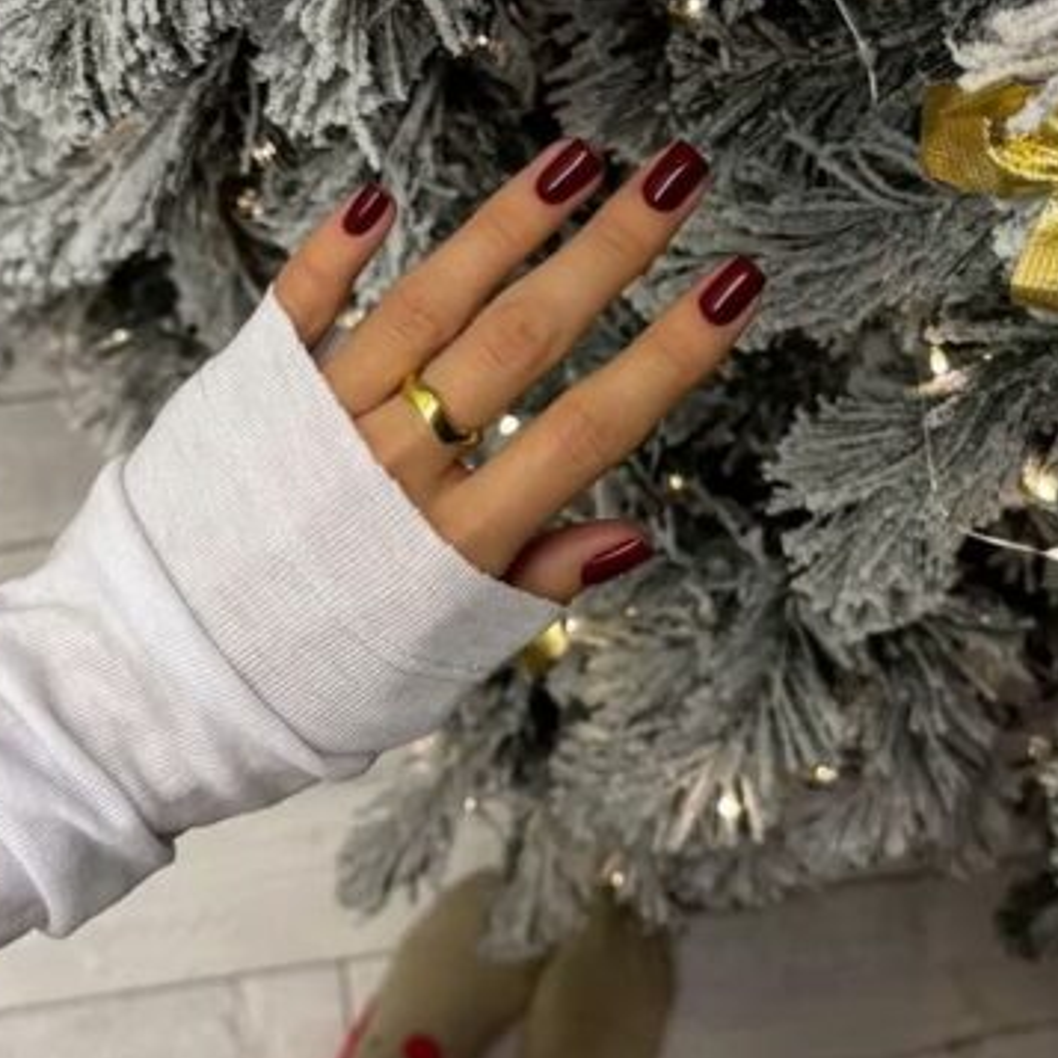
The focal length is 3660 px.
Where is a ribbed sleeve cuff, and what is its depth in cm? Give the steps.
Pixel: (312, 549)
Endpoints: (185, 386), (440, 715)
Span in the image = √((440 − 185)² + (715 − 386)²) = 416 px
Real span ≈ 10.2 cm
Depth = focal length × real span ÷ span in the image = 3660 × 10.2 ÷ 416 = 89.7 cm
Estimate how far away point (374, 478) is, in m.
0.884
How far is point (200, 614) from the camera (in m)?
0.905
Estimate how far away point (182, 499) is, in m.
0.903
